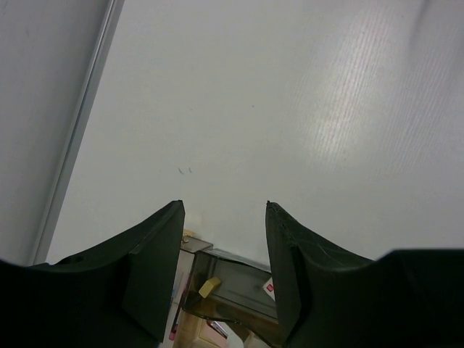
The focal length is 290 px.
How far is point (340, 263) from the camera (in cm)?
7.0
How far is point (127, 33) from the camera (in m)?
0.504
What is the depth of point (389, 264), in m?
0.039
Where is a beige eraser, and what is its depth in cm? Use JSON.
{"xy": [212, 283], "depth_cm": 39.2}
